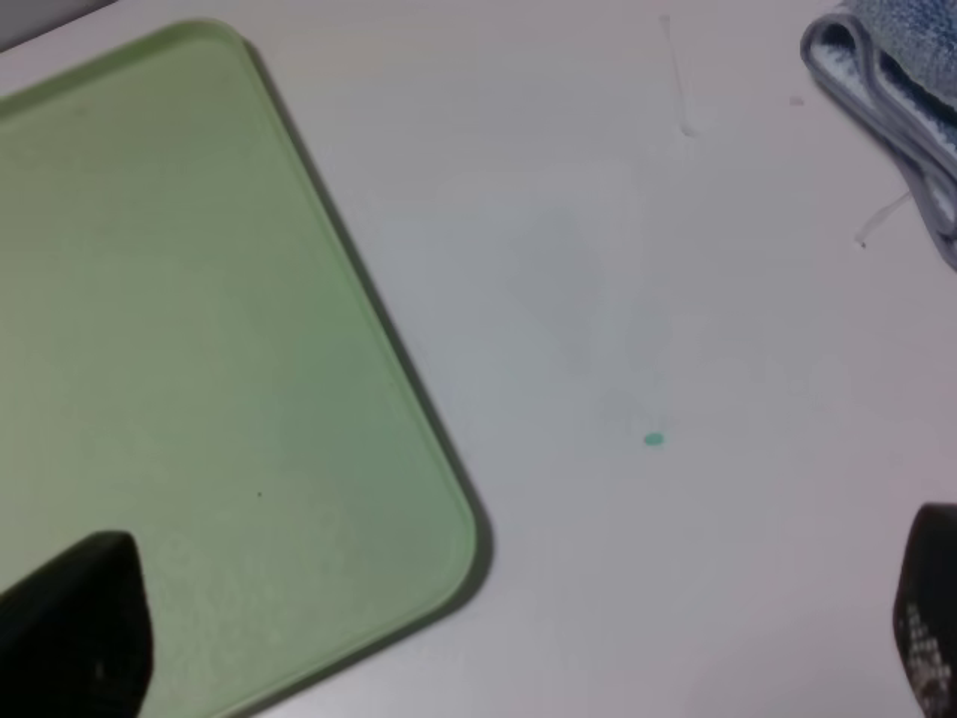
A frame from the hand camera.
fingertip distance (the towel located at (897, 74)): 0.400 m
